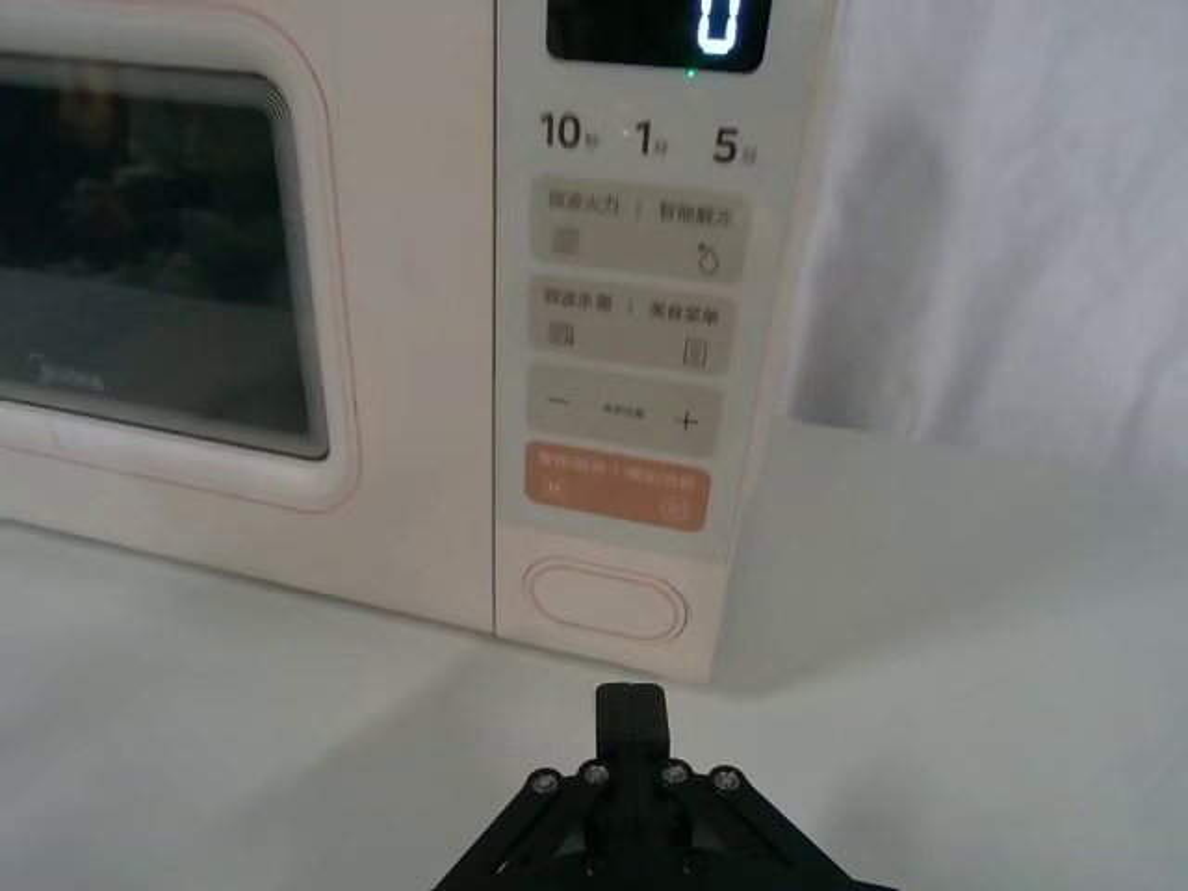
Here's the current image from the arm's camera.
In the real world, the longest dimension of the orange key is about six centimetres.
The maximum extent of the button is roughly six centimetres.
